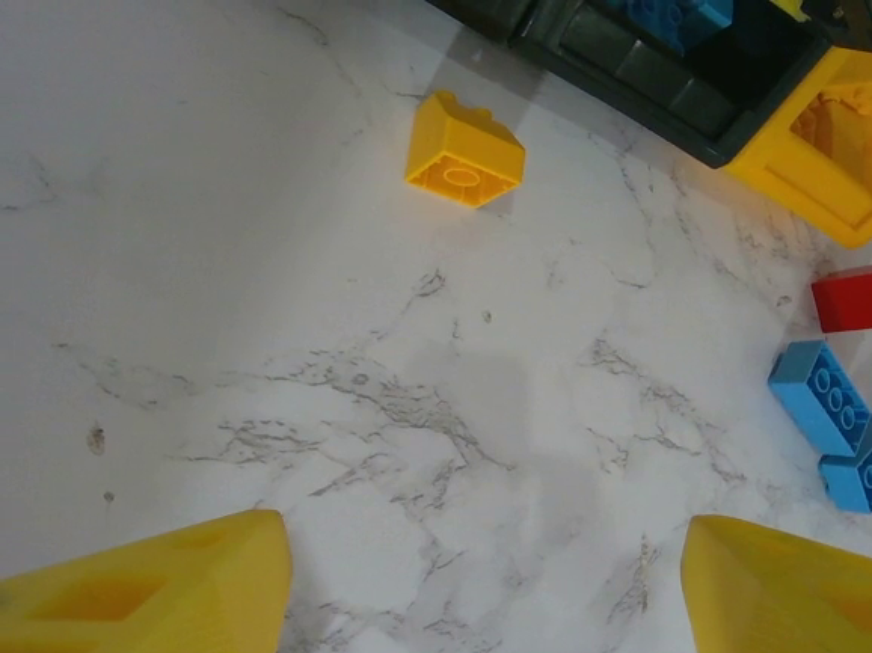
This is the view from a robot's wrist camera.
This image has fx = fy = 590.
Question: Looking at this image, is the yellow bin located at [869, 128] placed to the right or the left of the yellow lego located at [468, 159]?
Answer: Right.

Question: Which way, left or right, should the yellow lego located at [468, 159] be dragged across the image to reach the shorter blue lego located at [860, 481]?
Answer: Right.

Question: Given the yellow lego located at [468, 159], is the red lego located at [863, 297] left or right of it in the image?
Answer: Right.

